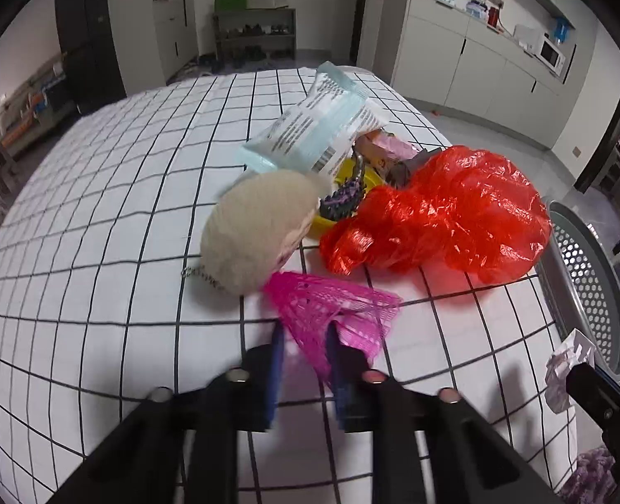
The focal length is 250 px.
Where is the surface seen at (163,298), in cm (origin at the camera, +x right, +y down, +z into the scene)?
(-9.0, 2.7, 13.5)

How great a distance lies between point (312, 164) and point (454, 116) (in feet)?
6.08

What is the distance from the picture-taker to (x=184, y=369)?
0.11 meters

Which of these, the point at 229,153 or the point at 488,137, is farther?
the point at 488,137

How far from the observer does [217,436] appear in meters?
0.05

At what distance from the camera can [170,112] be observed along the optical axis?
0.29 m

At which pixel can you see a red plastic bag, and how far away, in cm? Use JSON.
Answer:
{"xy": [450, 218], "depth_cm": 12.0}

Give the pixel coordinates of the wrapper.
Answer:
[565, 360]

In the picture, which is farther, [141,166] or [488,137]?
[488,137]

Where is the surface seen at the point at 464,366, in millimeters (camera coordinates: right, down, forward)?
(94, 68, 121)

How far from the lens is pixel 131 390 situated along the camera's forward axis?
100 mm

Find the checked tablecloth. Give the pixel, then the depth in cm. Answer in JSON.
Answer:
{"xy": [98, 235], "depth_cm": 15.8}

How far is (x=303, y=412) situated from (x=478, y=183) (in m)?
0.15

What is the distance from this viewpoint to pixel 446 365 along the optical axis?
0.12 meters

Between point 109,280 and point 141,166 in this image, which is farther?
point 141,166

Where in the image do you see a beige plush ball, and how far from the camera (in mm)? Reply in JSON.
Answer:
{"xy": [260, 235], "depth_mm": 102}

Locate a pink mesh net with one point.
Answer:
[330, 306]

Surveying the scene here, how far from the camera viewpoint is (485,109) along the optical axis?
130.8 centimetres

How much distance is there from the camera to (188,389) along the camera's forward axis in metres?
0.11

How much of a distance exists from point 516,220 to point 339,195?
116 mm

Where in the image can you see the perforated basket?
[586,268]

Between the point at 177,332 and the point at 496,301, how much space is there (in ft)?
0.70

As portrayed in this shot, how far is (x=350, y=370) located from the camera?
0.262 feet
